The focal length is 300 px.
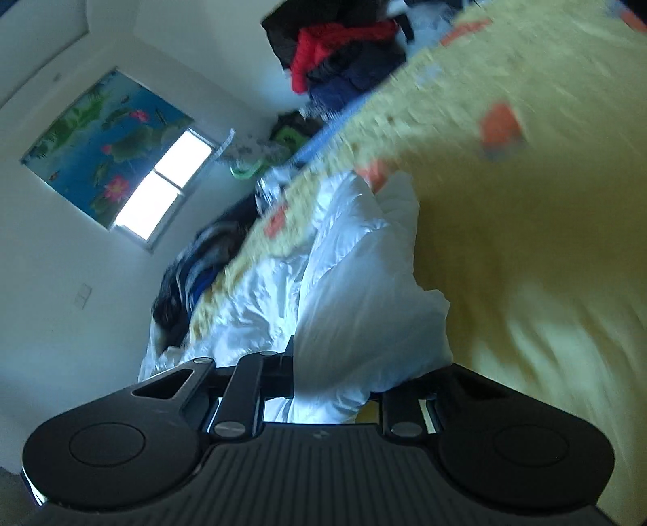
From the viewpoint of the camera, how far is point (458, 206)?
209 mm

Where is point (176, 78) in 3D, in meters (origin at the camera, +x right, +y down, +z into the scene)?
(-1.369, -1.830, 2.195)

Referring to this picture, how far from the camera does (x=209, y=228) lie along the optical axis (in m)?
1.03

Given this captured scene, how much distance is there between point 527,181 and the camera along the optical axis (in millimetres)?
161

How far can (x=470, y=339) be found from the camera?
0.481ft

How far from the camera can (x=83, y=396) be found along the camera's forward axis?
4.978 feet

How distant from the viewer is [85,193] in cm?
171.9

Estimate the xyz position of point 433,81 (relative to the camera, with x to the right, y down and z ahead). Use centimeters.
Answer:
(18.0, -30.1, 38.4)

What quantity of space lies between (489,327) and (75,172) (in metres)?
2.64

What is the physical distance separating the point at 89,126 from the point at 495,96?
2.78 meters

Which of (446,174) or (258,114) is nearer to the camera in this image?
(446,174)

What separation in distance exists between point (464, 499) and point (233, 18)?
273.6cm

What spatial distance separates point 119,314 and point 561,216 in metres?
2.31

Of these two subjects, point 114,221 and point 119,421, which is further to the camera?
point 114,221

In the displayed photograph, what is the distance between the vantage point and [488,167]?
0.20m

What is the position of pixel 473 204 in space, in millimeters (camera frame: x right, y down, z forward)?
(113, -49, 197)

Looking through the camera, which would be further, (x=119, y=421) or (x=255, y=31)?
(x=255, y=31)

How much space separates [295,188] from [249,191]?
1.90 meters

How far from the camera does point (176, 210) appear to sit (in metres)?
2.13

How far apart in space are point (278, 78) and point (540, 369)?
2.71m

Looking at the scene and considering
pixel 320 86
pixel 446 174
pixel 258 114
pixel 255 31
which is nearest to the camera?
pixel 446 174

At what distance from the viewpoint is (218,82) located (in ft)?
7.86

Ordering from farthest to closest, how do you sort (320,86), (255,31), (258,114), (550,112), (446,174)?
1. (258,114)
2. (255,31)
3. (320,86)
4. (446,174)
5. (550,112)
